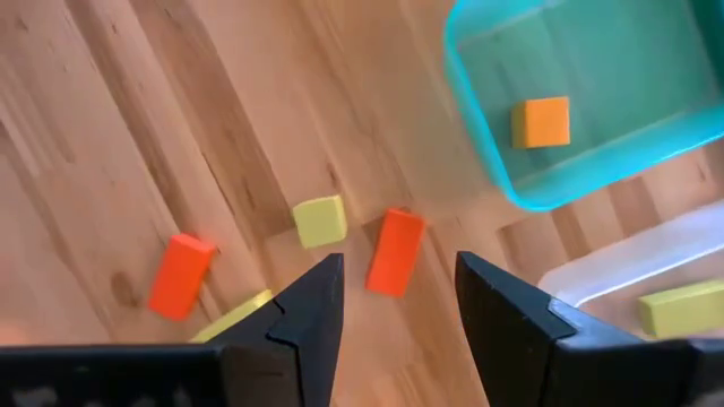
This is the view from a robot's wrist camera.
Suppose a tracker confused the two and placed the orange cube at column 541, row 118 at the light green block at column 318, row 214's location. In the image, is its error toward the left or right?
left
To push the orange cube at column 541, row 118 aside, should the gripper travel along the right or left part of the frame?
right
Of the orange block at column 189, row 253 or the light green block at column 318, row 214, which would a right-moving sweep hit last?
the light green block
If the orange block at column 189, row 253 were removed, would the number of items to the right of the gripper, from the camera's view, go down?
no
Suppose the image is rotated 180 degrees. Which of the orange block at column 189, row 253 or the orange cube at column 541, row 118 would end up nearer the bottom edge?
the orange cube
